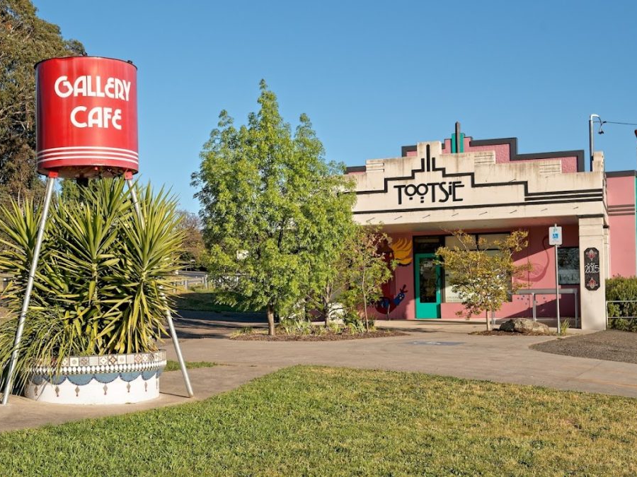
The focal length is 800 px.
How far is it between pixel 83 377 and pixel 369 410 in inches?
138

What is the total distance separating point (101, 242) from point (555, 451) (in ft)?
20.0

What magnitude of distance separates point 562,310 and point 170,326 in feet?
65.5

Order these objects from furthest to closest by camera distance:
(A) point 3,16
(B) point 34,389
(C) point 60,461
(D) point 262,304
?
(A) point 3,16
(D) point 262,304
(B) point 34,389
(C) point 60,461

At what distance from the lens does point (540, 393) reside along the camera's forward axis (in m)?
11.0

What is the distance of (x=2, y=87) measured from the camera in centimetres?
4343

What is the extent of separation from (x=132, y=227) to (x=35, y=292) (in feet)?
5.18

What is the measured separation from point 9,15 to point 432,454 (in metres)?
44.9

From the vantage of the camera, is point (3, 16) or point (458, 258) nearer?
point (458, 258)

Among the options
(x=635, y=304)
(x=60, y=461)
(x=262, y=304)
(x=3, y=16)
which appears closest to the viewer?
(x=60, y=461)

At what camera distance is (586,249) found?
24.3 meters

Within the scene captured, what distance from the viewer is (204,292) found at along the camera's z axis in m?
48.0

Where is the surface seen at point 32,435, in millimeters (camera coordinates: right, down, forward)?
(-2826, 1956, 7829)

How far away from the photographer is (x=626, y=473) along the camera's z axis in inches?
277

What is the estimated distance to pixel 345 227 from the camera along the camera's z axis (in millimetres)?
20701

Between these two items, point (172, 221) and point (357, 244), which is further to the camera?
point (357, 244)

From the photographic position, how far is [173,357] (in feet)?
51.4

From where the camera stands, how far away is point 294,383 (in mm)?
11513

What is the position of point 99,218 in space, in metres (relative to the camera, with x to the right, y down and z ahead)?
(-2.82, -0.26, 10.22)

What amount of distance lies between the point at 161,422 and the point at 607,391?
6453mm

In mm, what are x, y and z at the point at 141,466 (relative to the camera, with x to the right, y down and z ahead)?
(-1501, 1939, 6773)

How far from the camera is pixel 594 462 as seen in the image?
7.39 meters
